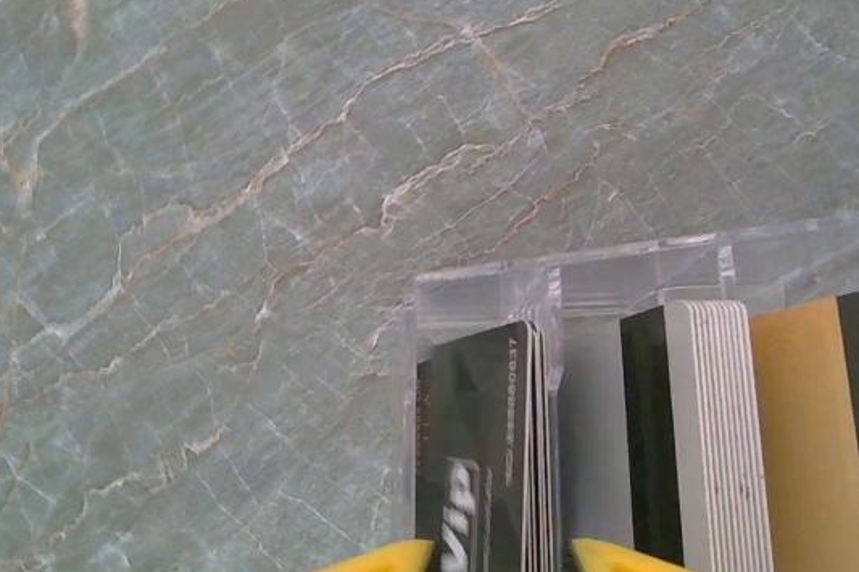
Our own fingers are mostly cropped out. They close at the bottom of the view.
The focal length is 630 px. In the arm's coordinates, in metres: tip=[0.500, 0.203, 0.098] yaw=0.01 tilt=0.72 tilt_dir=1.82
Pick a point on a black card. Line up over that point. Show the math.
Black card: at (479, 482)
Going straight down, the gripper lands at: (532, 550)
Offset right in the picture ≈ -0.013 m
Offset up in the picture ≈ 0.013 m
Picture right, in the arm's axes = (cos(yaw), sin(yaw)) = (cos(0.01), sin(0.01)) = (1.000, 0.010)
Picture up, in the arm's axes = (-sin(yaw), cos(yaw)) = (-0.010, 1.000)
Move = offset right × picture right + offset up × picture up = -0.013 × (1.000, 0.010) + 0.013 × (-0.010, 1.000) = (-0.013, 0.013) m
Target = tip + move = (0.500, 0.203) + (-0.013, 0.013) = (0.487, 0.216) m
Distance to move = √((-0.013)² + 0.013²) = 0.018 m
Already lined up (within 0.02 m)? 0.018 < 0.02, so yes
